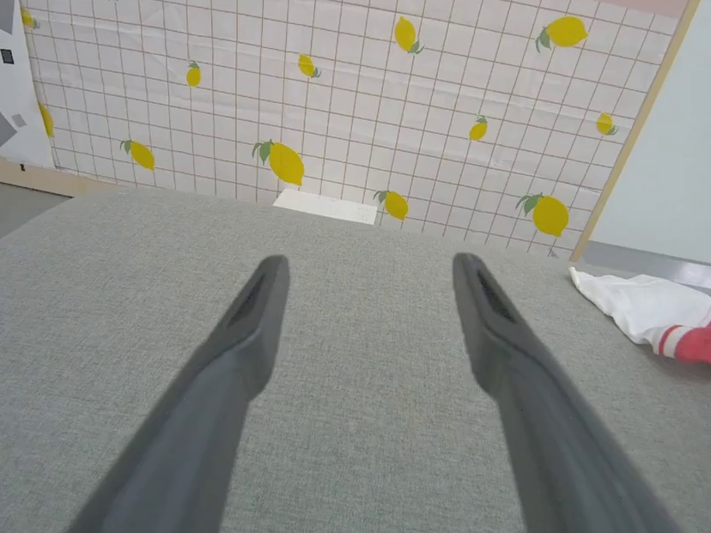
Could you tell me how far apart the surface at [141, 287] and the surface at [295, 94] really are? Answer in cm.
approximately 65.8 cm
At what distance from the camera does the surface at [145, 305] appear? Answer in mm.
approximately 292 mm
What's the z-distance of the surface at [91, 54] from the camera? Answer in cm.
approximately 85.0 cm
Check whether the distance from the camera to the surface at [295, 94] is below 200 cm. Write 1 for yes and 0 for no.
1
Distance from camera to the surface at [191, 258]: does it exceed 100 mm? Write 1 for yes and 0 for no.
1
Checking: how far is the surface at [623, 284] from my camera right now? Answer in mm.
approximately 402 mm
